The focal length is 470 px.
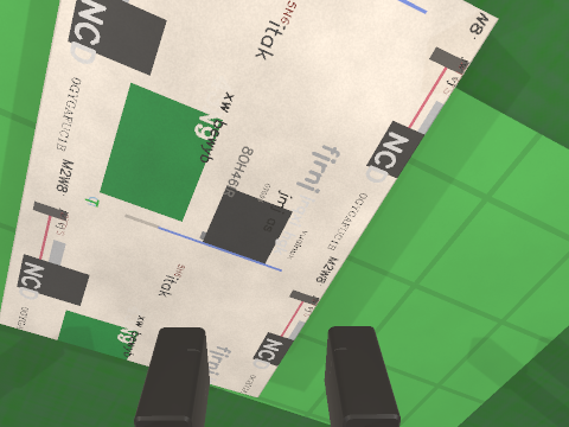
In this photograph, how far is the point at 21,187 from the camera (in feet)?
0.719

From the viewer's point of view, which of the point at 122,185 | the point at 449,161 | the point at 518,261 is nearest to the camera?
the point at 122,185

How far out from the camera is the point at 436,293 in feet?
0.850

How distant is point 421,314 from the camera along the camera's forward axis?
0.267 metres

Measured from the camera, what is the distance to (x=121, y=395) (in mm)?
299

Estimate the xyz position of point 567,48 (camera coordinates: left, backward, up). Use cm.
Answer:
(-11.6, -19.8, 6.8)

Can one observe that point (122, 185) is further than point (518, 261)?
No

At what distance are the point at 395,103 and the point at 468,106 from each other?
49mm

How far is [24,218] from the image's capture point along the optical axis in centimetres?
19.6

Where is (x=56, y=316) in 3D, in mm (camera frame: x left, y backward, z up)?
(111, -224, -50)

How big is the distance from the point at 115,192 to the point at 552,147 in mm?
194

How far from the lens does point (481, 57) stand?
19.8cm

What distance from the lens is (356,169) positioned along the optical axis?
0.620ft

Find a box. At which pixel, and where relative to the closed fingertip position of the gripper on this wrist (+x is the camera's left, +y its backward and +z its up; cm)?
(219, 165), offset (2.2, -8.3, 5.0)

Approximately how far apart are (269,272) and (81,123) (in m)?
0.100

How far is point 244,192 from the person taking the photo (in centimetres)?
19.3

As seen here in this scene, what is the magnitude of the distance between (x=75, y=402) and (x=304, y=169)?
0.231 metres

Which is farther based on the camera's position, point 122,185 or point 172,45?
point 122,185
